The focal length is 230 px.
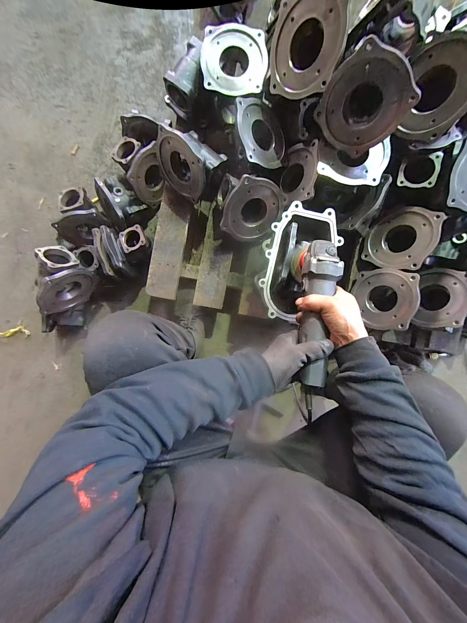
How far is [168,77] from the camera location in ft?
1.81

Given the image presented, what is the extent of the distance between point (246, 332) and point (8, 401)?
1013 mm

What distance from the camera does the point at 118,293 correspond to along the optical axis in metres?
0.81

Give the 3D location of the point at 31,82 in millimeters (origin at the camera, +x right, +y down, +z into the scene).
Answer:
(-673, -765, 771)

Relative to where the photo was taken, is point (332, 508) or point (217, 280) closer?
point (332, 508)

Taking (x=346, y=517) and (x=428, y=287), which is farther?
(x=428, y=287)

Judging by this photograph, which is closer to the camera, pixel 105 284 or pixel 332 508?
pixel 332 508

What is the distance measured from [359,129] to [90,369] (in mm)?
673

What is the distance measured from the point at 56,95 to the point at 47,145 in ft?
0.54

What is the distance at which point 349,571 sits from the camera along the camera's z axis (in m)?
0.18

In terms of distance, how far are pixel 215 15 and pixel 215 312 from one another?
83.3 cm

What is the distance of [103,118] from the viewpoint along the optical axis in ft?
2.56

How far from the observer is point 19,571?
0.447 ft

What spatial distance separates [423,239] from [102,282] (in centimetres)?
95.9

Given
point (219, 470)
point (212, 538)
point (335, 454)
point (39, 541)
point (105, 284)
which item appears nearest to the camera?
point (39, 541)

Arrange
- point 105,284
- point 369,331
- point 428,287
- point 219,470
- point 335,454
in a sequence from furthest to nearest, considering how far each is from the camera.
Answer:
1. point 105,284
2. point 369,331
3. point 428,287
4. point 335,454
5. point 219,470

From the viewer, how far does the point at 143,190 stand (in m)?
0.71

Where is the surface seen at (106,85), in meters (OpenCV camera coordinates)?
(-0.428, -0.761, 0.777)

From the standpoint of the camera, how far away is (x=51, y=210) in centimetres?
82.1

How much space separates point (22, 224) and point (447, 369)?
1.58m

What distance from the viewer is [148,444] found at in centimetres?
27.8

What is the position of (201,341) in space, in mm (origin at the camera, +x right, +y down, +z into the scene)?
(-102, 94, 736)

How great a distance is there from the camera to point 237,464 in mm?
338
